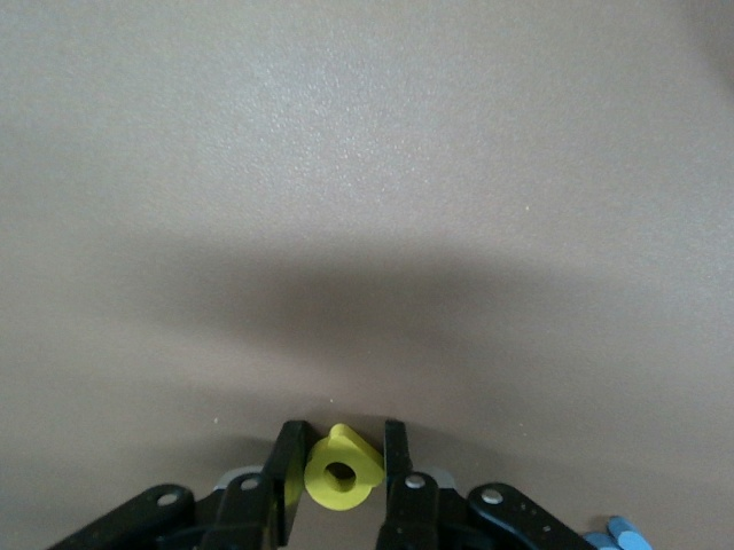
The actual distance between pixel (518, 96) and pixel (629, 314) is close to 3.3 inches.
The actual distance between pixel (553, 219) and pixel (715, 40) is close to 2.9 inches.
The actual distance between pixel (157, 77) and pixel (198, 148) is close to 1.0 inches.
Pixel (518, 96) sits 5.5 inches from the camera.
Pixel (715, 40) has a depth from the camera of 5.5 inches.
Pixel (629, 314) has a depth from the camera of 6.0 inches.
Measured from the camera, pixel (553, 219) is 5.8 inches away.
